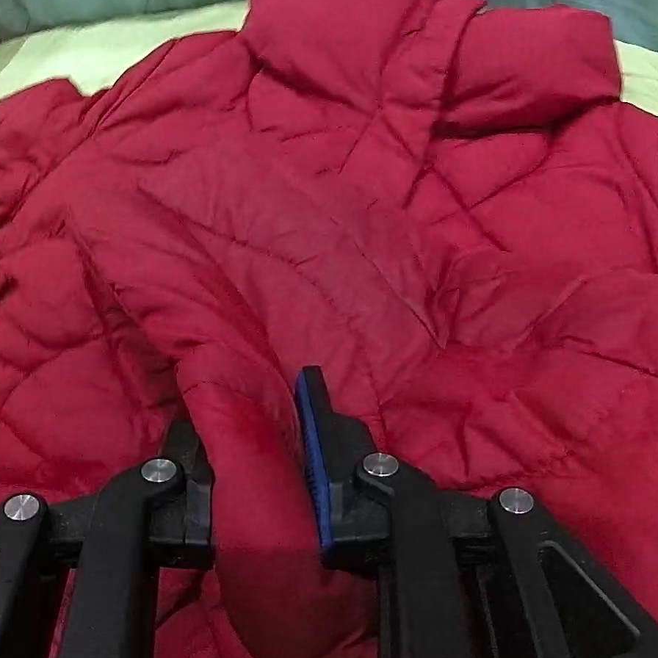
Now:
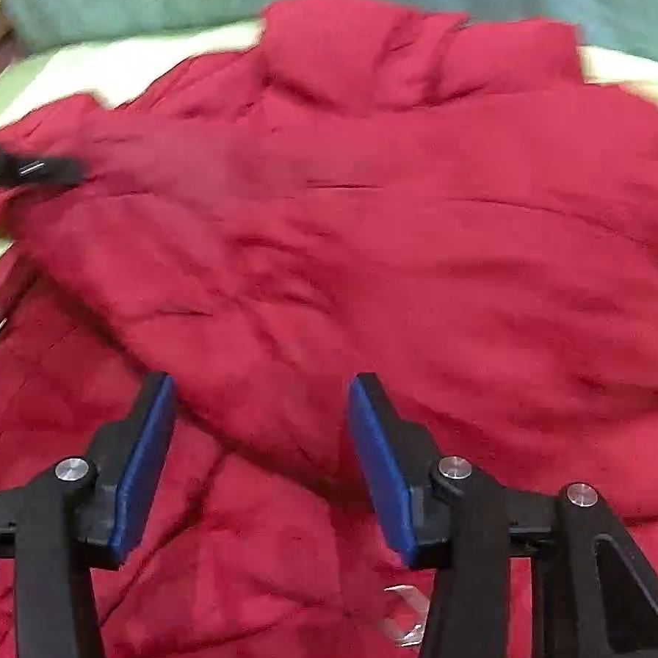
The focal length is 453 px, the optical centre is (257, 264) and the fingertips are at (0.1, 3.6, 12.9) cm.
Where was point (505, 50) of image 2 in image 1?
[531, 41]
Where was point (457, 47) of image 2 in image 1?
[475, 35]
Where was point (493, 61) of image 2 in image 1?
[518, 53]
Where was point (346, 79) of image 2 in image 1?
[349, 69]
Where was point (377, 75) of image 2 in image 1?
[386, 64]
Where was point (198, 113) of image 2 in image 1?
[180, 105]
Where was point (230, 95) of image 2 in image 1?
[214, 85]
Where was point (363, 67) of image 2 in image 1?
[369, 55]
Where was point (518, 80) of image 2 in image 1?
[547, 79]
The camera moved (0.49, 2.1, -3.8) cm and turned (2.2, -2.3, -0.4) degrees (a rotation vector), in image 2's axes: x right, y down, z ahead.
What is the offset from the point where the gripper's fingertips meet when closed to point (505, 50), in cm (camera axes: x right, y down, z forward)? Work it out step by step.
Match in image 1: (531, 41)
Lens distortion: too large to triangulate
Estimated depth ≈ 24.3 cm
Right of the camera ≈ 16.5 cm
Down from the camera ≈ -14.2 cm
Offset = (right, down, depth) − fingertips = (16.5, -14.2, 24.3) − (0.1, 3.6, 12.9) = (16.4, -17.8, 11.4) cm
Would the fingertips close on that exact spot? no
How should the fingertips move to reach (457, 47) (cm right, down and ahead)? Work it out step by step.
Match in image 1: (475, 35)
Lens distortion: too large to triangulate
Estimated depth ≈ 26.4 cm
Right of the camera ≈ 13.8 cm
Down from the camera ≈ -15.0 cm
Offset = (right, down, depth) − fingertips = (13.8, -15.0, 26.4) − (0.1, 3.6, 12.9) = (13.7, -18.6, 13.5) cm
Would the fingertips close on that exact spot? no
